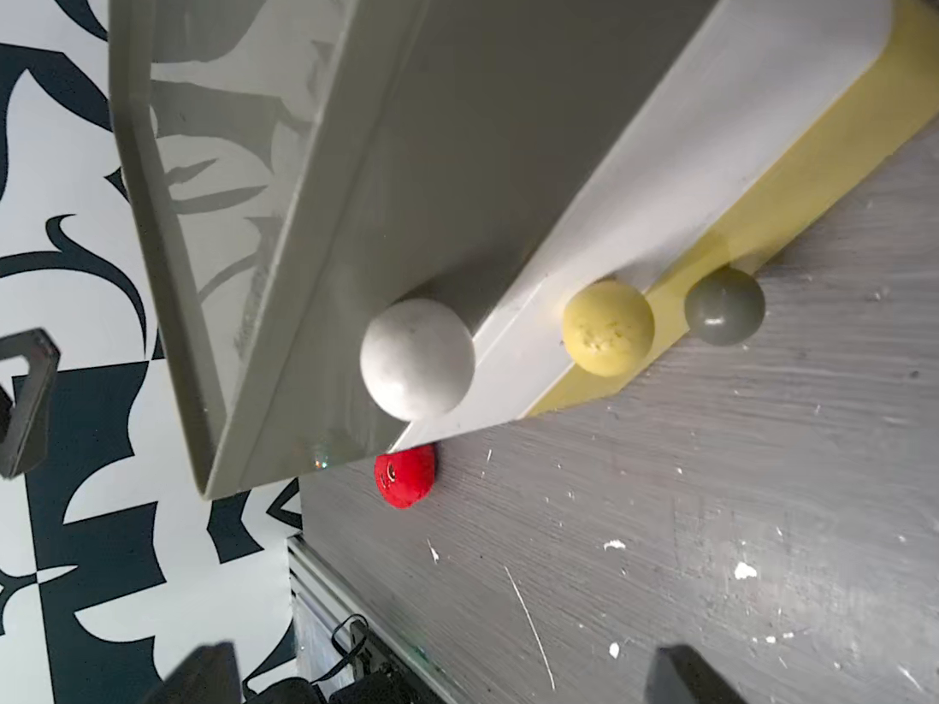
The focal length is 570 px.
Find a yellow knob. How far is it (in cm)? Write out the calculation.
Position in the image: (605, 316)
Opposite edges: (563, 328), (654, 328)
Size in the image = 654 - 563 = 91 px
Actual size ≈ 2.8 cm
Depth = focal length * actual size / size in the image = 570 * 2.8 / 91 = 17.5 cm
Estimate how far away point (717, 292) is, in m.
0.219
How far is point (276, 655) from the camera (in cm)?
82.2
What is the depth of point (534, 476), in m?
0.386
